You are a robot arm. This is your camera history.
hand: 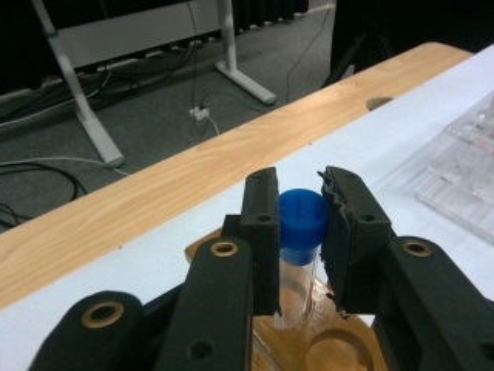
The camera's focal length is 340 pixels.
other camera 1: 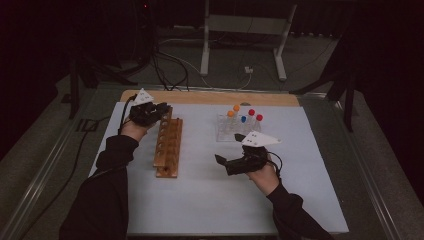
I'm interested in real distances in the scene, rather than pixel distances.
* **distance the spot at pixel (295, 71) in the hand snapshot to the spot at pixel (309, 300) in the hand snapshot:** 189 centimeters
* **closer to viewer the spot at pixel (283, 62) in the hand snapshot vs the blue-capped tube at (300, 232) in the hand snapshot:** the blue-capped tube at (300, 232) in the hand snapshot
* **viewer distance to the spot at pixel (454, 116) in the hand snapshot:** 36 centimeters
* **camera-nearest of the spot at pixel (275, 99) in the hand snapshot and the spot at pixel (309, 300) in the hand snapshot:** the spot at pixel (309, 300) in the hand snapshot
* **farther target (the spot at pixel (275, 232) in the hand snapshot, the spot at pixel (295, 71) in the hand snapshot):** the spot at pixel (295, 71) in the hand snapshot
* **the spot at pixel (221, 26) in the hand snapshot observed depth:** 165 centimeters
